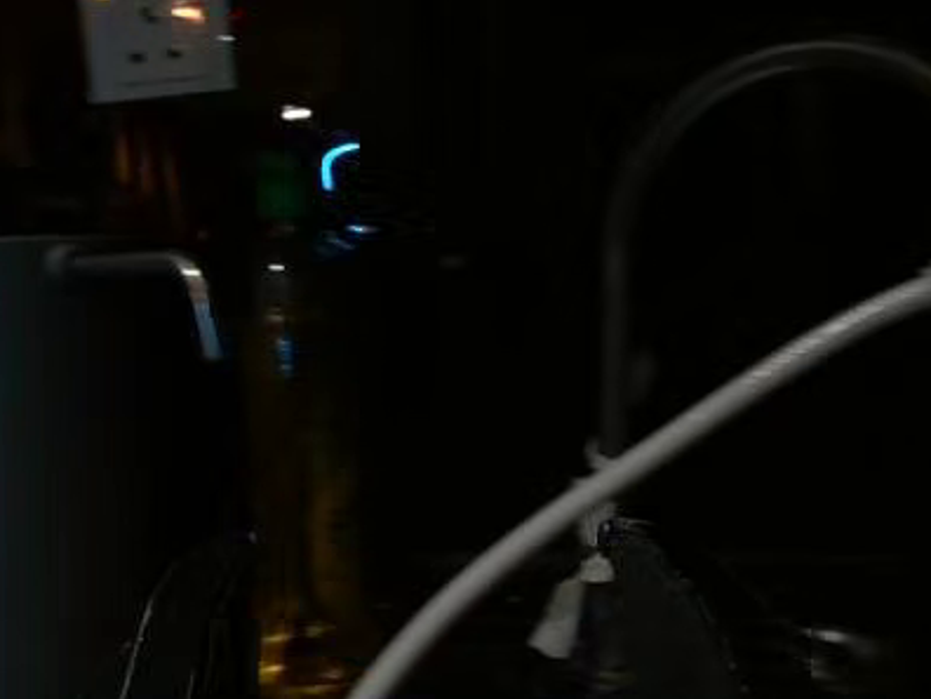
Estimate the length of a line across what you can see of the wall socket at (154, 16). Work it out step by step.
True span ≈ 8.2 cm
Edges: (82, 25), (227, 9)
Span in pixels = √((227 − 82)² + (25 − 9)²) = 146 px
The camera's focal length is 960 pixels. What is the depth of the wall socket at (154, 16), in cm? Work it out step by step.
Distance from the camera = focal length × true span ÷ span in pixels = 960 × 8.2 ÷ 146 = 53.9 cm
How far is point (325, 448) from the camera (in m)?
0.468
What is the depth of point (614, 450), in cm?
46.2
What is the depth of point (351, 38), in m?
0.505
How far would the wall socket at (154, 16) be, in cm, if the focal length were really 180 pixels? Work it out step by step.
Distance from the camera = focal length × true span ÷ span in pixels = 180 × 8.2 ÷ 146 = 10.1 cm
